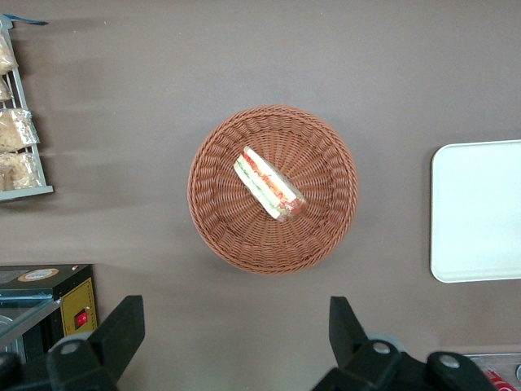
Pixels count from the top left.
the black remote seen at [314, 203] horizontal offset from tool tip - Can't see any black remote
